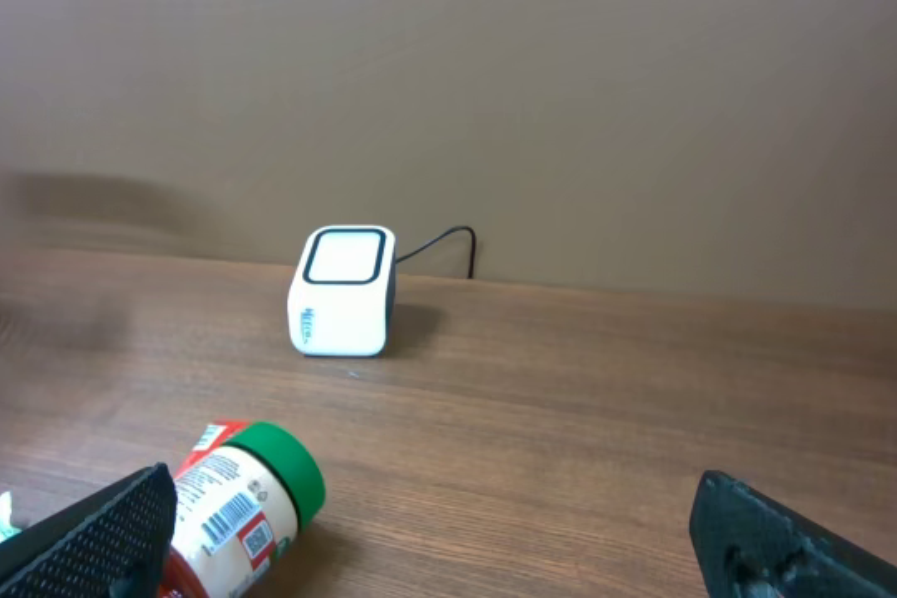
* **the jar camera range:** 26.7 cm
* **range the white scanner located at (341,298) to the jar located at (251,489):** 23.1 cm
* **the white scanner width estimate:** 9.4 cm
